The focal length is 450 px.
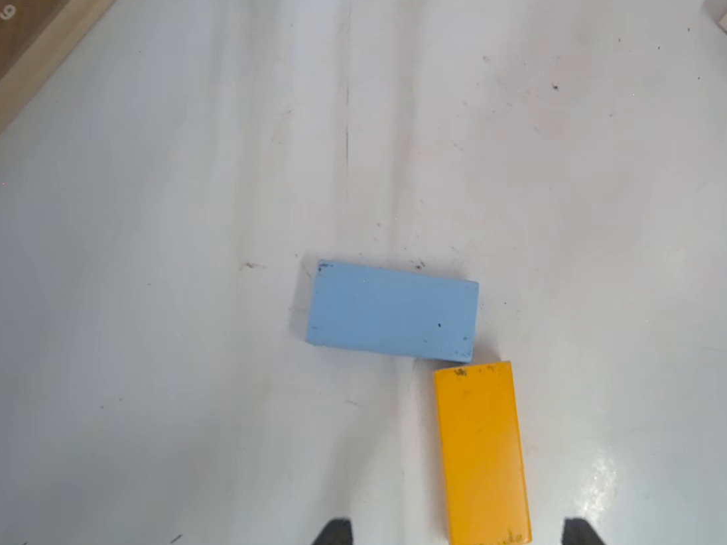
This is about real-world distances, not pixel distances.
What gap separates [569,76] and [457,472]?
6.58 inches

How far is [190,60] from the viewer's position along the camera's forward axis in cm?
20.1

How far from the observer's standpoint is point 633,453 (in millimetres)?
160

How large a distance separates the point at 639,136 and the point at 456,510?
0.554ft

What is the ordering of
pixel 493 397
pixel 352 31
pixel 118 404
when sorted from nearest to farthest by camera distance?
pixel 493 397
pixel 118 404
pixel 352 31

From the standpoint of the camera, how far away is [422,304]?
0.161m

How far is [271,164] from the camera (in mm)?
191

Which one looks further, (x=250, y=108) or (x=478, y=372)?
(x=250, y=108)

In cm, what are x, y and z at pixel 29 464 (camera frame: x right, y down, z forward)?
(-10.9, 6.2, 17.6)

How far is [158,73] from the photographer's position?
0.201 metres

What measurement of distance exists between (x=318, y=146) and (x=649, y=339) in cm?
15.8

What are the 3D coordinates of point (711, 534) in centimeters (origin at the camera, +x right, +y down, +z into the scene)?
(14.0, 10.0, 15.2)

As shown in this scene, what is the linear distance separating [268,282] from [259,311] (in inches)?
0.43

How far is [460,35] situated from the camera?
0.651ft

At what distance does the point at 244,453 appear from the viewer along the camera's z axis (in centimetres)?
17.1

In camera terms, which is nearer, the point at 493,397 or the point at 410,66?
the point at 493,397

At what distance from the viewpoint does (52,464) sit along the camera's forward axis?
0.175 metres

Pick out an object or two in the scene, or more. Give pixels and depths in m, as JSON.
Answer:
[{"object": "orange block", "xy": [481, 459], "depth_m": 0.150}]
